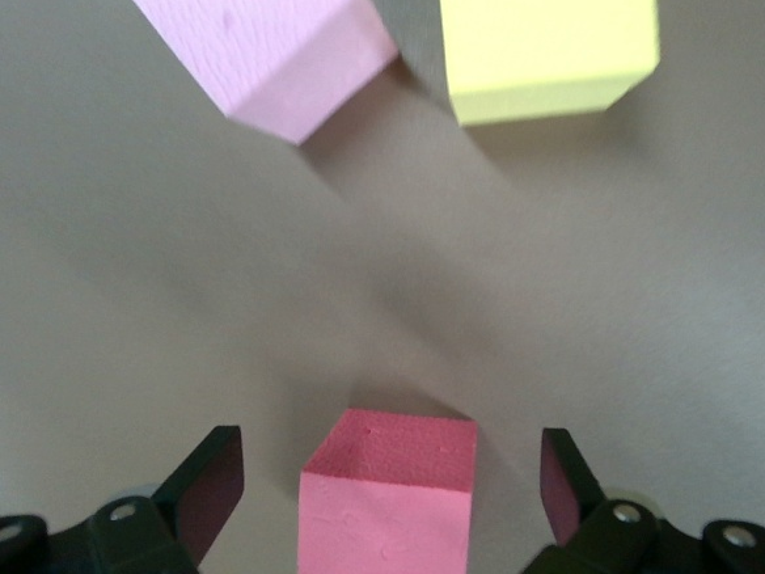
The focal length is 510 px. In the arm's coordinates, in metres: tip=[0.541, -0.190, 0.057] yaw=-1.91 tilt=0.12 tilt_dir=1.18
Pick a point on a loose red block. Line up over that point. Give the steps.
Loose red block: pixel (387, 503)
Spot straight below the gripper: (417, 392)
Gap right in the picture ≈ -0.002 m
Gap up in the picture ≈ -0.018 m
Picture right, in the arm's axes = (cos(yaw), sin(yaw)) = (cos(-1.91), sin(-1.91)) = (-0.333, -0.943)
Picture up, in the arm's axes = (-sin(yaw), cos(yaw)) = (0.943, -0.333)
Move = gap right * picture right + gap up * picture up = -0.002 * (-0.333, -0.943) + (-0.018) * (0.943, -0.333) = (-0.016, 0.008) m
Goal = tip + move = (0.541, -0.190) + (-0.016, 0.008) = (0.525, -0.182) m
Distance to move = sqrt((-0.016)^2 + 0.008^2) = 0.018 m
Lined up already (within 0.02 m)? 0.018 < 0.02, so yes
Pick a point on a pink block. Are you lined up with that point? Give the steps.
Pink block: pixel (254, 32)
Spot straight below the gripper: (417, 392)
Gap right in the picture ≈ -0.040 m
Gap up in the picture ≈ 0.137 m
Picture right, in the arm's axes = (cos(yaw), sin(yaw)) = (cos(-1.91), sin(-1.91)) = (-0.333, -0.943)
Picture up, in the arm's axes = (-sin(yaw), cos(yaw)) = (0.943, -0.333)
Move = gap right * picture right + gap up * picture up = -0.040 * (-0.333, -0.943) + 0.137 * (0.943, -0.333) = (0.143, -0.008) m
Goal = tip + move = (0.541, -0.190) + (0.143, -0.008) = (0.684, -0.198) m
Distance to move = sqrt(0.143^2 + (-0.008)^2) = 0.143 m
Lined up (within 0.02 m)? 0.143 >= 0.02, so no
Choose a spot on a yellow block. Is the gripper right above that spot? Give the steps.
Yellow block: pixel (544, 24)
Spot straight below the gripper: (417, 392)
Gap right in the picture ≈ 0.049 m
Gap up in the picture ≈ 0.132 m
Picture right, in the arm's axes = (cos(yaw), sin(yaw)) = (cos(-1.91), sin(-1.91)) = (-0.333, -0.943)
Picture up, in the arm's axes = (-sin(yaw), cos(yaw)) = (0.943, -0.333)
Move = gap right * picture right + gap up * picture up = 0.049 * (-0.333, -0.943) + 0.132 * (0.943, -0.333) = (0.108, -0.090) m
Goal = tip + move = (0.541, -0.190) + (0.108, -0.090) = (0.649, -0.280) m
Distance to move = sqrt(0.108^2 + (-0.090)^2) = 0.141 m
Lined up (within 0.02 m)? 0.141 >= 0.02, so no
